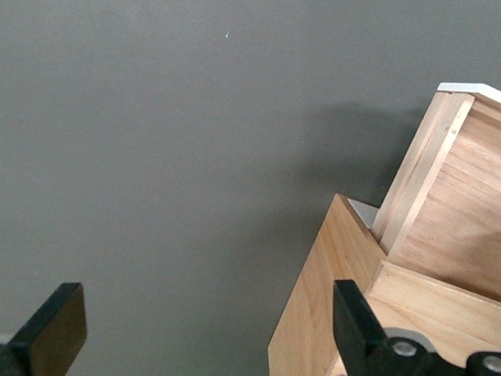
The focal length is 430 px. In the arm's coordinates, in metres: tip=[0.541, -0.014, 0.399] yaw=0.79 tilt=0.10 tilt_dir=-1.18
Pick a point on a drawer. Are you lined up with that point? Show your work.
Drawer: pixel (500, 210)
Spot straight below the gripper: (241, 140)
Error right in the picture ≈ 0.276 m
Error up in the picture ≈ -0.059 m
Picture right, in the arm's axes = (cos(yaw), sin(yaw)) = (cos(0.79), sin(0.79)) = (0.704, 0.710)
Picture up, in the arm's axes = (-sin(yaw), cos(yaw)) = (-0.710, 0.704)
Move = error right × picture right + error up × picture up = 0.276 × (0.704, 0.710) + (-0.059) × (-0.710, 0.704) = (0.236, 0.154) m
Target = tip + move = (0.541, -0.014) + (0.236, 0.154) = (0.777, 0.140) m
Length of the move = √(0.236² + 0.154²) = 0.282 m
Lined up (within 0.02 m)? 0.282 ≥ 0.02, so no
